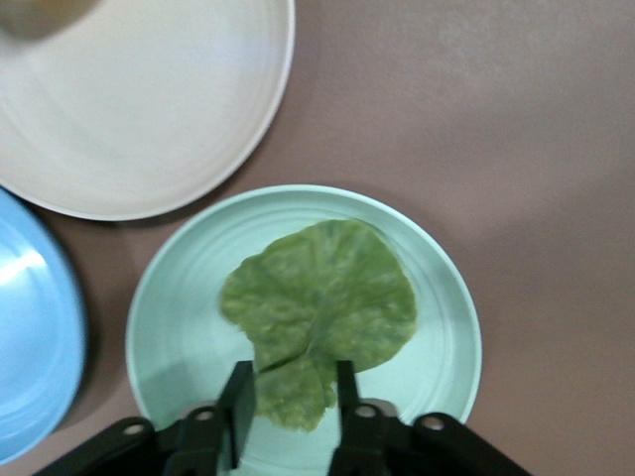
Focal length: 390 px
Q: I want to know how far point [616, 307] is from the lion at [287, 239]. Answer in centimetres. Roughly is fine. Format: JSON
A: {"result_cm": null}
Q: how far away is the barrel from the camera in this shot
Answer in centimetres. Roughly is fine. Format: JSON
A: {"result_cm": null}
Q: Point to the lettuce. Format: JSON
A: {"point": [317, 312]}
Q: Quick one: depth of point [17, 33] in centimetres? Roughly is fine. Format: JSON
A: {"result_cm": 21}
